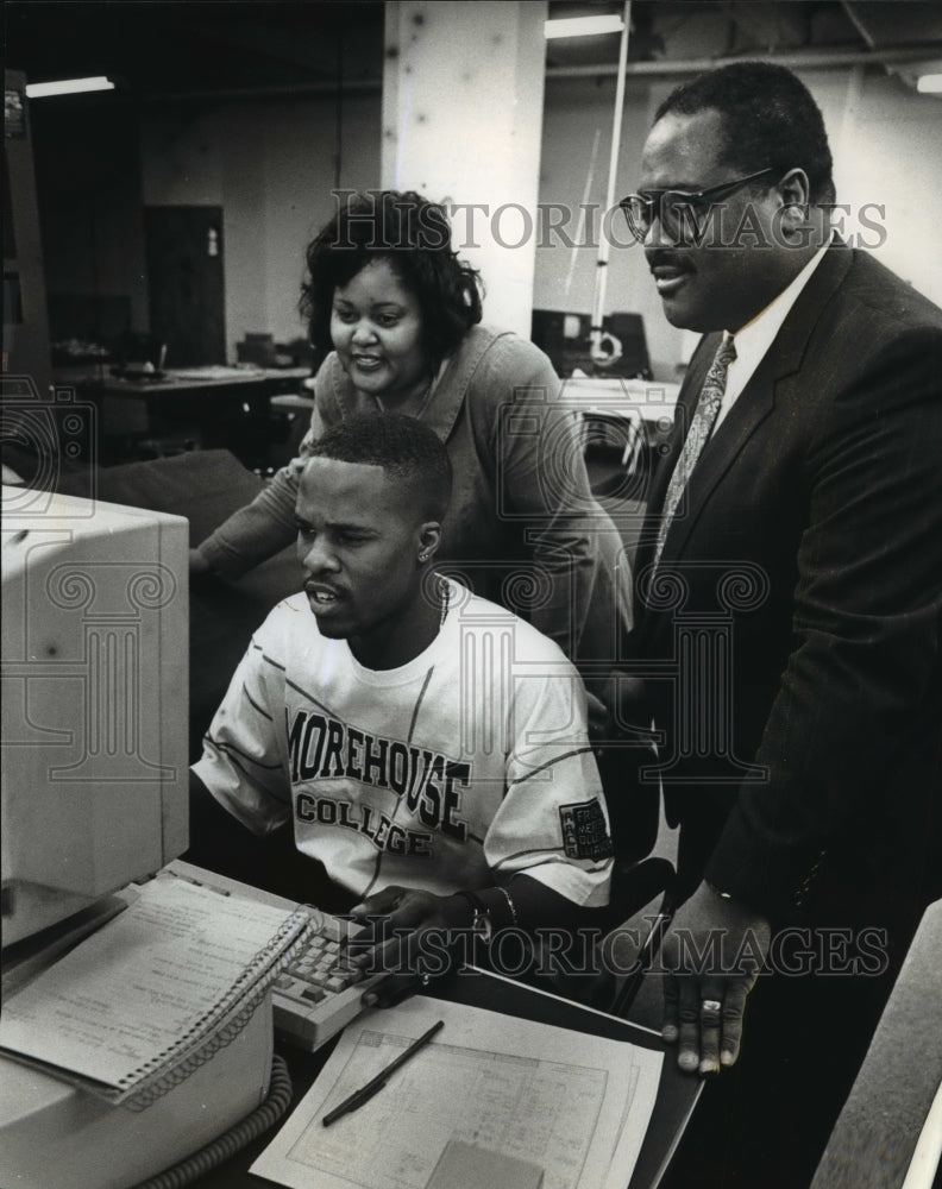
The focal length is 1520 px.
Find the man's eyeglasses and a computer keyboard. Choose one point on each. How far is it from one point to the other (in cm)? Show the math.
Man's eyeglasses: pixel (678, 207), depth ≈ 140.7 cm
Computer keyboard: pixel (307, 970), depth ≈ 146.9 cm
Offset across the image ≈ 80.2 cm
Depth offset = 146.9 - 140.7 = 6.2 cm
Total distance = sqrt(offset across the image^2 + depth offset^2) = sqrt(80.2^2 + 6.2^2) = 80.4 cm
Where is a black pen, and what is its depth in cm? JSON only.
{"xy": [380, 1079], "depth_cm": 140.6}
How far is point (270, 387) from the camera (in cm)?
152.7
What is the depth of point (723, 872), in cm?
148.2
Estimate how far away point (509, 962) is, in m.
1.538
